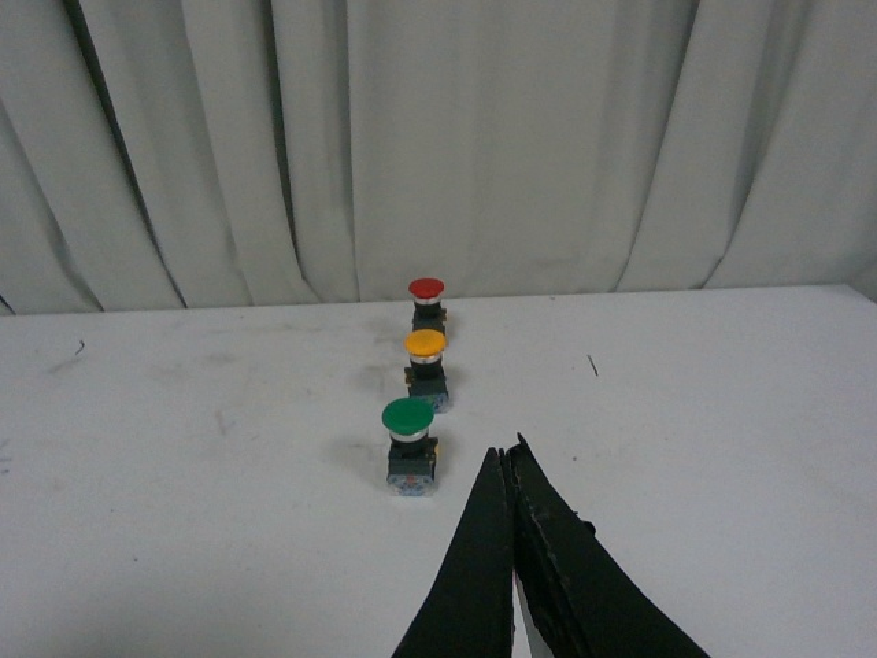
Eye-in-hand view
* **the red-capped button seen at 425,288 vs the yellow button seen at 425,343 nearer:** yellow button
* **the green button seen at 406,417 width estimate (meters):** 0.037
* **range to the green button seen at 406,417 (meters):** 0.399
